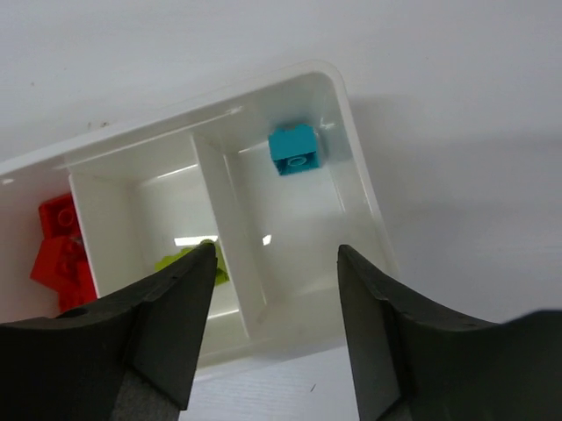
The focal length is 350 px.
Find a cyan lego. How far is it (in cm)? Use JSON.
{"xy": [291, 149], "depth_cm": 22.9}
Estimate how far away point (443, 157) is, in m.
0.254
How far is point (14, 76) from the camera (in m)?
0.293
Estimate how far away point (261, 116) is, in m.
0.213
